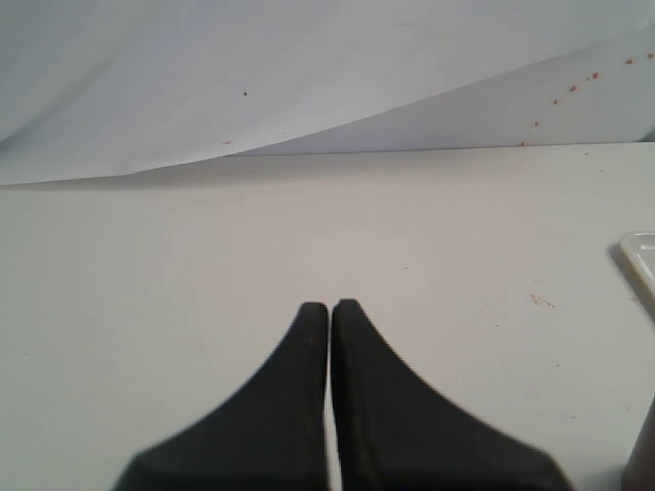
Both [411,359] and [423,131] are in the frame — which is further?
[423,131]

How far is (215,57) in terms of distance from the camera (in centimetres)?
55.2

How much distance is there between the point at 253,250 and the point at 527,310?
24.9cm

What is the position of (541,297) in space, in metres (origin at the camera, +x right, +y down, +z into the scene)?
(0.176, 0.060, 0.412)

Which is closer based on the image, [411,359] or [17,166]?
[411,359]

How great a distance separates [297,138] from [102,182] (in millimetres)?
248

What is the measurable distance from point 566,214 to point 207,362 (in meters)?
0.38

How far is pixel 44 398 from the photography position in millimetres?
346

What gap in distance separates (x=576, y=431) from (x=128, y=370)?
299 millimetres

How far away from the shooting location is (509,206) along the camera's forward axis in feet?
1.76

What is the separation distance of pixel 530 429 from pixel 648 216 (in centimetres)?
30.8

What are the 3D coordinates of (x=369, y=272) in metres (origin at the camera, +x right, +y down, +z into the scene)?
(0.040, 0.045, 0.450)

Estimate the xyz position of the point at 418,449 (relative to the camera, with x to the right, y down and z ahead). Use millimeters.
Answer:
(11, 28, 63)

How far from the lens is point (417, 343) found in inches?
14.74

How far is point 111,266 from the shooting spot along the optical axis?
474 millimetres

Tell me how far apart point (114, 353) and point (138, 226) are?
0.18 meters

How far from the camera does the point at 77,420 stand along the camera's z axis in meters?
0.33

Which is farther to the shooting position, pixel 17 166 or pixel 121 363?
pixel 17 166

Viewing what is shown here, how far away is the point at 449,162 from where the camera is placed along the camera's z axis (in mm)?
635

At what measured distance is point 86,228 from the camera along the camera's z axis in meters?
0.54

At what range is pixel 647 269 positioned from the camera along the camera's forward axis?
0.43m
